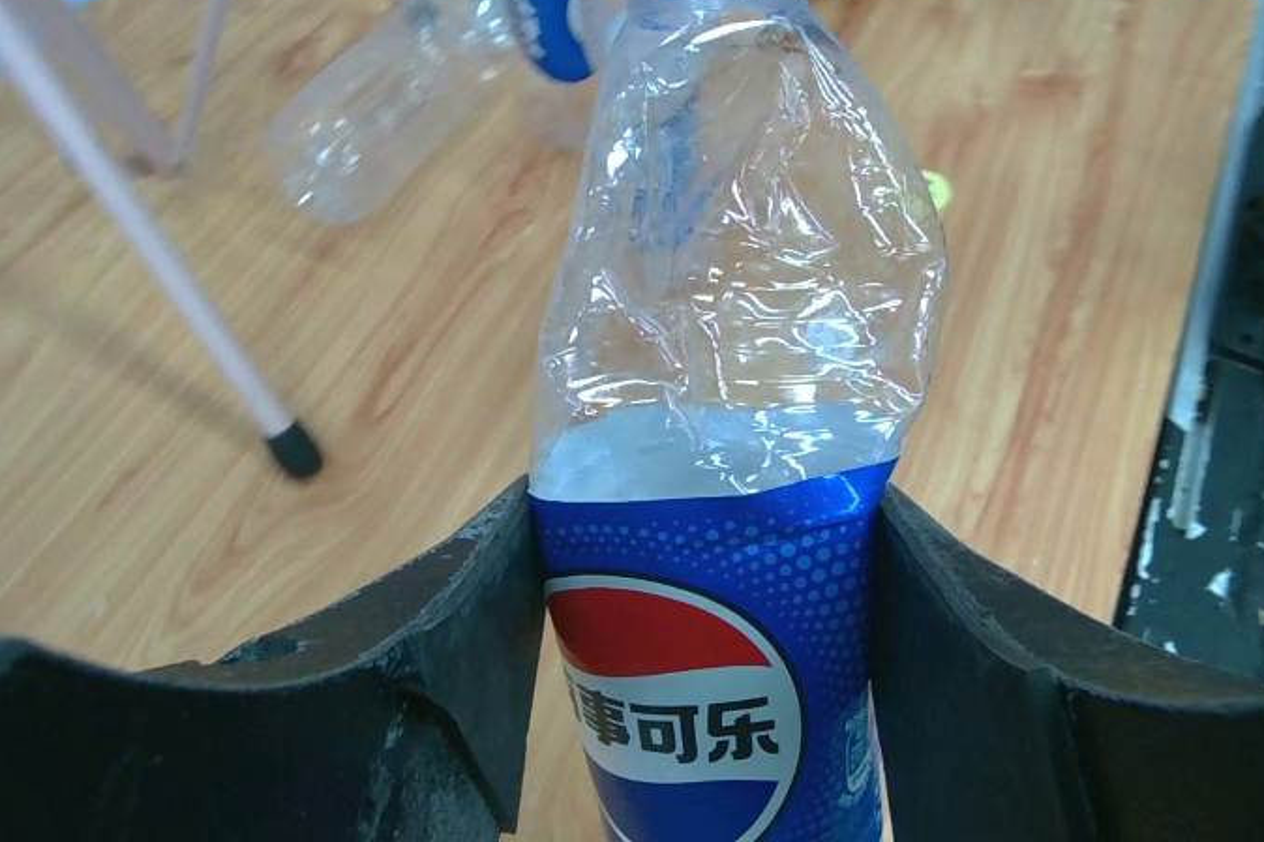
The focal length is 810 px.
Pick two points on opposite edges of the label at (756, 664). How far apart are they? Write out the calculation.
Physical size ≈ 5.0 cm
Edges: (567, 684), (865, 653)
Size in the image = √((865 - 567)² + (684 - 653)²) = 300 px
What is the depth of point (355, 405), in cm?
40.1
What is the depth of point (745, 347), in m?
0.113
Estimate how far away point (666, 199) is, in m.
0.109
